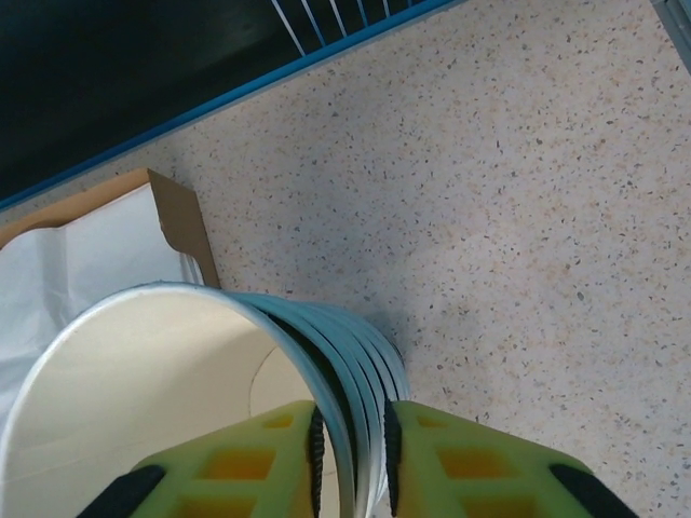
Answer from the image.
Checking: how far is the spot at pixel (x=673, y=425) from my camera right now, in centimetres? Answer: Approx. 24.4 centimetres
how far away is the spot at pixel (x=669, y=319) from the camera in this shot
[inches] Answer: Approx. 9.9 inches
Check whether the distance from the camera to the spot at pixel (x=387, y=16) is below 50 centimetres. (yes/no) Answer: Yes
